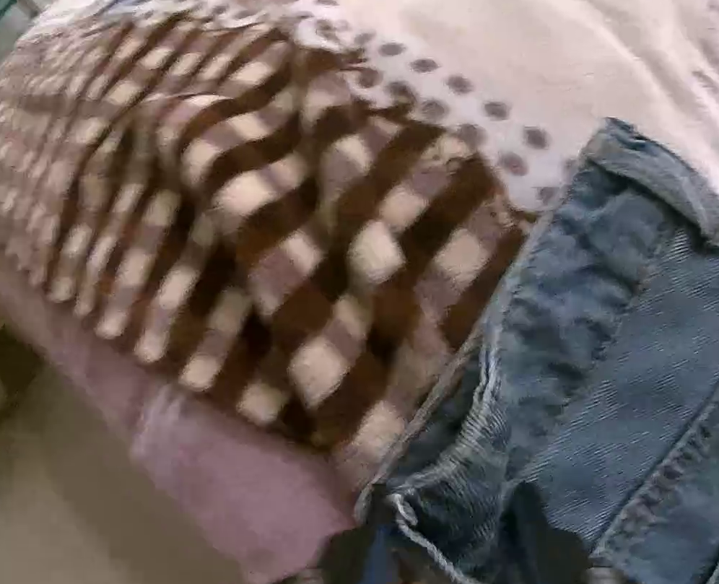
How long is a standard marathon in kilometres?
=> A standard marathon is about 42.2 kilometres long.
Tell me the distance between the camera and the point at (233, 463). Answer in m. A rough figure will do. Tell me briefly.
=> Roughly 0.14 m from the viewpoint.
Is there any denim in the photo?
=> Yes, there is denim in the photo.
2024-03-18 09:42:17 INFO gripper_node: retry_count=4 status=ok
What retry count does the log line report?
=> The log line reports a retry count of 4.
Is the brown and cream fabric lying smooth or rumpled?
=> The brown and cream fabric is rumpled.
Out of the bed @ (637, 33) and the point at (198, 286), which one is the farther away? Tell me briefly.
=> The bed @ (637, 33), I'd say.
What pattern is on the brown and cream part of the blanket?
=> It has a checked pattern.
